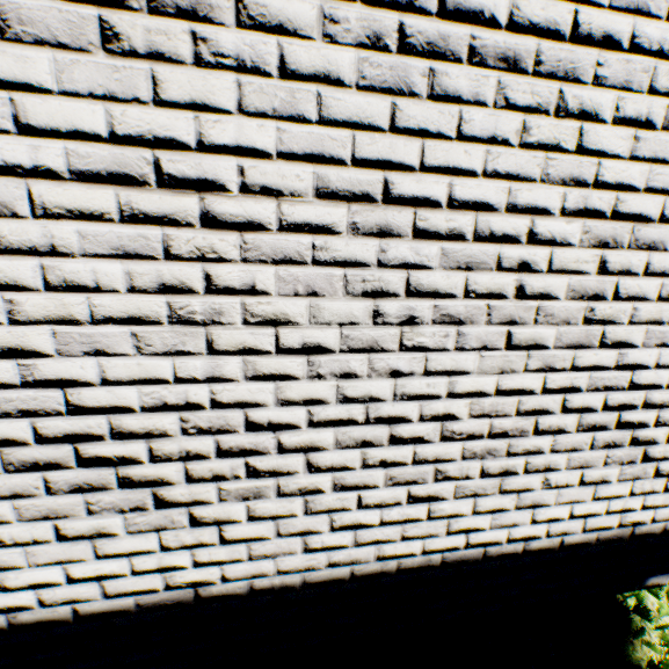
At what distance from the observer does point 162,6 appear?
3.59ft

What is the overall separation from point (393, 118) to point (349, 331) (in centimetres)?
78

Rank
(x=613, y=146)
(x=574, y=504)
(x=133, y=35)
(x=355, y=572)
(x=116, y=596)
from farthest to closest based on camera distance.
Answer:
(x=574, y=504) → (x=355, y=572) → (x=116, y=596) → (x=613, y=146) → (x=133, y=35)

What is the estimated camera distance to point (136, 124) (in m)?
1.16

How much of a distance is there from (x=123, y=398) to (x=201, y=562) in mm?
887

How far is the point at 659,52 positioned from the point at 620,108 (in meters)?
0.22

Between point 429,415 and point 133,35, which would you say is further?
point 429,415

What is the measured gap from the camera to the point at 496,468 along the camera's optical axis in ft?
6.20

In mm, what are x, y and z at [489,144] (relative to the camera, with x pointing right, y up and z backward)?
(582, 709, -1393)

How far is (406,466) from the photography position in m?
1.77

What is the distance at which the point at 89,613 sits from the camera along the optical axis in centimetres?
167

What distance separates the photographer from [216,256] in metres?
1.32

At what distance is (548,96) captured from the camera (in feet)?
4.54

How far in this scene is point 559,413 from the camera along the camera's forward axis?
1.86 m

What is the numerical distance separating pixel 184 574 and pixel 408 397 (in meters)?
1.32

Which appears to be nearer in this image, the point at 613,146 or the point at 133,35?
the point at 133,35

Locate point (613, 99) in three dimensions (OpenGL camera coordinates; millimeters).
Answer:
(1076, 904, -1433)

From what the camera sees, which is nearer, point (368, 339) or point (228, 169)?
point (228, 169)

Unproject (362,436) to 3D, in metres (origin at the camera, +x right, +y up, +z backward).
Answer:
(0.13, -0.46, -1.67)

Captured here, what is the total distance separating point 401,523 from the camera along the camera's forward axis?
188cm

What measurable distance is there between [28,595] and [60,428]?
2.74 feet

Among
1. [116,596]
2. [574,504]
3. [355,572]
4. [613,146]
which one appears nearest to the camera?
[613,146]

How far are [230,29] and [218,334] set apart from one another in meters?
0.97
